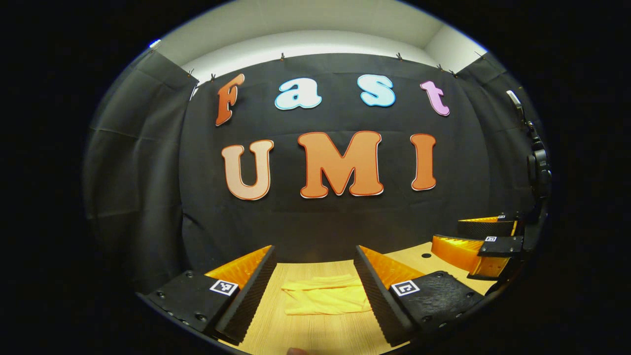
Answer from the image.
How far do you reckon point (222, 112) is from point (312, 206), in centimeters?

74.7

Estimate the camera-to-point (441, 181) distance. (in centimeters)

62.1

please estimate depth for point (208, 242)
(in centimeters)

70.3

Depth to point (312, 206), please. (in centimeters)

69.1

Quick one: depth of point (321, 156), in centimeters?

65.6

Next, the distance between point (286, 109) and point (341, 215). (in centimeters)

61.0

